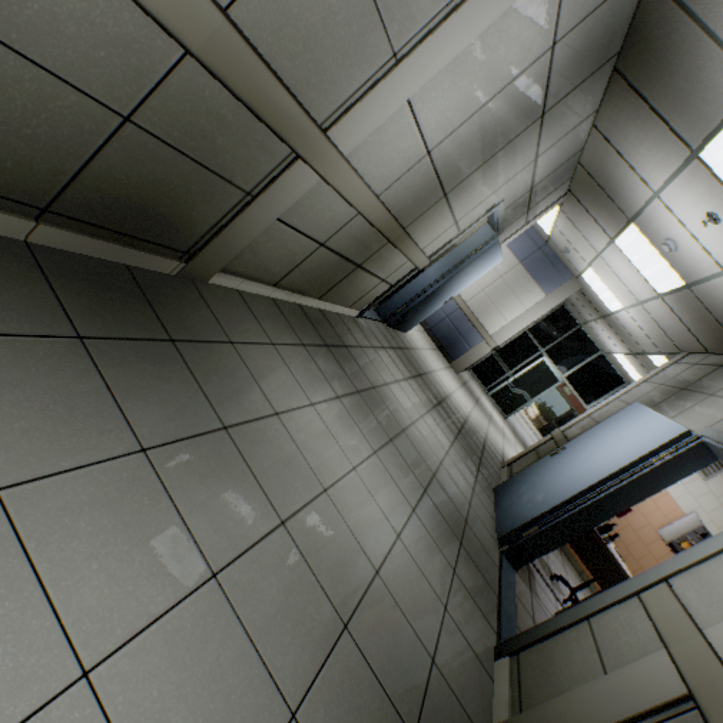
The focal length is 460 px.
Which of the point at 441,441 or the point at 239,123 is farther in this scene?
the point at 441,441

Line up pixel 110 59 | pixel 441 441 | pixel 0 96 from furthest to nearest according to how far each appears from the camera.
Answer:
pixel 441 441, pixel 110 59, pixel 0 96

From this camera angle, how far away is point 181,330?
2313 mm

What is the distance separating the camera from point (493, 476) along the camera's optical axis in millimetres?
6709

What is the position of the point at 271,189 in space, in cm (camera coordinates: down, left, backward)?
(-92, 49, -244)

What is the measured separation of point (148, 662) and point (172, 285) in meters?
1.84

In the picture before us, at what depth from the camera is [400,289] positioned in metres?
6.90

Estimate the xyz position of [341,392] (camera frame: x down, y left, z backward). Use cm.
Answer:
(25, 16, -366)

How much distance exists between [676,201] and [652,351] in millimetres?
4990

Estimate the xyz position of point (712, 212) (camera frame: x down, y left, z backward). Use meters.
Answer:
(-1.29, -3.04, -3.98)

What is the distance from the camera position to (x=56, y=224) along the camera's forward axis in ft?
6.02

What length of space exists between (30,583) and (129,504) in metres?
0.37

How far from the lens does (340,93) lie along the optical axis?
216cm

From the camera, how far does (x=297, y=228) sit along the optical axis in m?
3.03

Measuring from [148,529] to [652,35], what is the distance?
4.28 metres

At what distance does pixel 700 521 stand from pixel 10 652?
8305mm

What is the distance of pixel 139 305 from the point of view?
2148 millimetres

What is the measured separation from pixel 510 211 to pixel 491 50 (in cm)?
351

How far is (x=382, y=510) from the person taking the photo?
295 centimetres

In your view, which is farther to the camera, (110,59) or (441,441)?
(441,441)

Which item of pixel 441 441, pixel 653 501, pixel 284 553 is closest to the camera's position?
pixel 284 553

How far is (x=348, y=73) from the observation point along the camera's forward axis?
2.08m
